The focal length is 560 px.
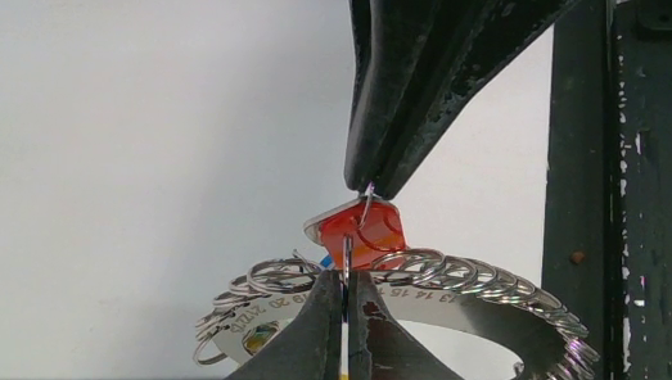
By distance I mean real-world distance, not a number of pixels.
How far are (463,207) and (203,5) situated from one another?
29.2 cm

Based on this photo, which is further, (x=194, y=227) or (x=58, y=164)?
(x=58, y=164)

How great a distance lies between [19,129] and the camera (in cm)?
44.7

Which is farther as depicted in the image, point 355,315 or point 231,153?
point 231,153

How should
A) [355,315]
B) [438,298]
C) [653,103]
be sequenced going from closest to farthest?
[355,315], [438,298], [653,103]

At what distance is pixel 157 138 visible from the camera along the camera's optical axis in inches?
16.05

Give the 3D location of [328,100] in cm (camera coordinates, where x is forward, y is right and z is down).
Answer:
(39.1, -0.5, -6.1)

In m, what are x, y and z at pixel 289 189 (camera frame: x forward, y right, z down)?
(0.358, -0.029, 0.000)

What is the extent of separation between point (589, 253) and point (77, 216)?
1.077 feet

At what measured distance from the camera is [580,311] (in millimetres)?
279

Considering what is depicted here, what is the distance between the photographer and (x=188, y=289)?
33.5cm

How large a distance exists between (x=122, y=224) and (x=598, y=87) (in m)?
0.326

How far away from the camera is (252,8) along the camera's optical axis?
46.1 cm

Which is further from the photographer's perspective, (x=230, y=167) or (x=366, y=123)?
(x=230, y=167)

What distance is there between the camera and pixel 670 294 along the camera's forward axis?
10.55 inches

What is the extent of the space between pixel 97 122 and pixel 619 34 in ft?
1.237

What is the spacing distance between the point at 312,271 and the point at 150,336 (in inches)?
8.30

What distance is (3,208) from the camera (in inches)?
15.92

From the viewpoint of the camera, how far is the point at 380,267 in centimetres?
14.8

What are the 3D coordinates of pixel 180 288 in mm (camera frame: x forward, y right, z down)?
(337, -94, 60)

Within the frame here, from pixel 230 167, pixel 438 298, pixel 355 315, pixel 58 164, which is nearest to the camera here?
pixel 355 315

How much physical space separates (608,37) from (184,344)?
337 mm

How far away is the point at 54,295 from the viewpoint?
0.354m
